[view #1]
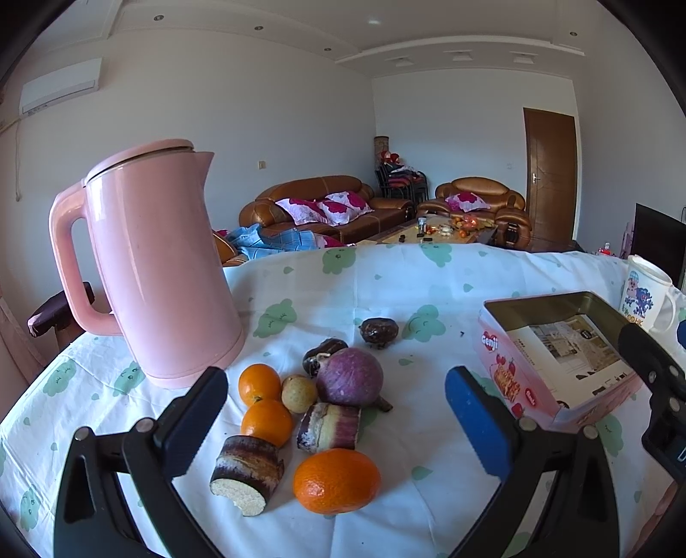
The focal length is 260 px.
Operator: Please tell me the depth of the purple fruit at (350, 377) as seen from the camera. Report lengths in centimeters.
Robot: 17.2 cm.
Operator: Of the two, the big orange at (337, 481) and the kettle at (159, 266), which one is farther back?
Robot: The kettle.
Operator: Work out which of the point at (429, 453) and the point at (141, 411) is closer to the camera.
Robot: The point at (429, 453).
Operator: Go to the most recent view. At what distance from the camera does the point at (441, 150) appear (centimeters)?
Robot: 357.3 cm.
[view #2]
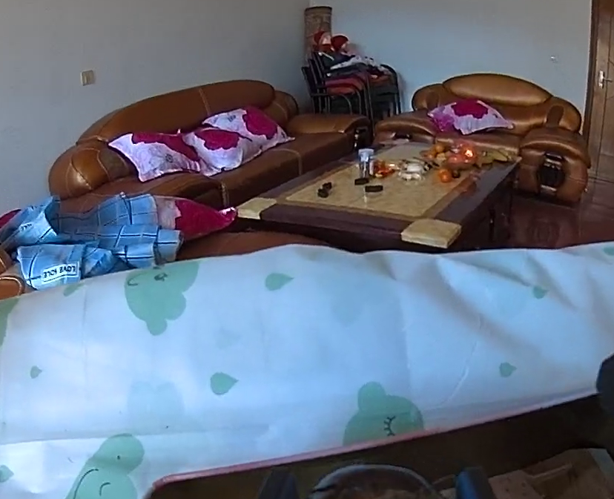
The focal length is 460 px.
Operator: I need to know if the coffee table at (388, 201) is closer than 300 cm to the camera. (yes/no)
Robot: Yes.
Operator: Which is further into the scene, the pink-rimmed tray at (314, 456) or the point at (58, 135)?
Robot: The point at (58, 135).
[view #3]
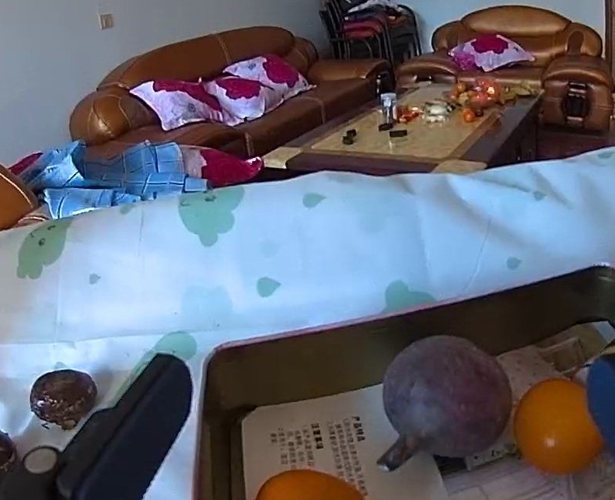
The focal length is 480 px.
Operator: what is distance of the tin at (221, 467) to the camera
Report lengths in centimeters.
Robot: 17.8 cm.
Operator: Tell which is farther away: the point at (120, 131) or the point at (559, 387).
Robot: The point at (120, 131).
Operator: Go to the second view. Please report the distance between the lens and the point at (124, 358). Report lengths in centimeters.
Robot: 22.7 cm.
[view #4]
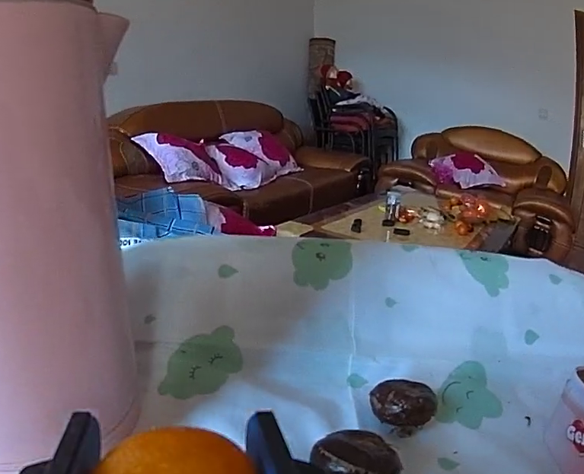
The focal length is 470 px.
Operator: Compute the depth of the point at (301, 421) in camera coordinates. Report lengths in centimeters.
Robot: 24.7 cm.
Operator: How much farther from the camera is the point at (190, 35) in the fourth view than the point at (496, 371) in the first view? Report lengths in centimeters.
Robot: 292.3 cm.
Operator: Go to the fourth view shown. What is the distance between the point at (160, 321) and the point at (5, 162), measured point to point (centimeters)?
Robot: 17.9 cm.
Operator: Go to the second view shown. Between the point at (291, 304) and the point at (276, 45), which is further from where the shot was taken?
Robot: The point at (276, 45).
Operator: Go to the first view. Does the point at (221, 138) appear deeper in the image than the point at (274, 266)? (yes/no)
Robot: Yes.
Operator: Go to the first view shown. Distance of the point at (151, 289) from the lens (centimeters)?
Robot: 19.0 cm.
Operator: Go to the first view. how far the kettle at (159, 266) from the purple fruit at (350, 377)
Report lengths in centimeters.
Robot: 18.1 cm.
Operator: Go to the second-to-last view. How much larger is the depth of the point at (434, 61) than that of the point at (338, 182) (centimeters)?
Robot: 286.1 cm.
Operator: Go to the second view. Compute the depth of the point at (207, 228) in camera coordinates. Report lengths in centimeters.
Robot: 153.9 cm.
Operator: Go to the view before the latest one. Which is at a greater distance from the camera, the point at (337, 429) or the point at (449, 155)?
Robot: The point at (449, 155).
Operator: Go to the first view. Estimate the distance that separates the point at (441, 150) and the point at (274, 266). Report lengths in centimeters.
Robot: 435.7 cm.
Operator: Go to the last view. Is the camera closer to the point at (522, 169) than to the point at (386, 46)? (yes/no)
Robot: Yes.
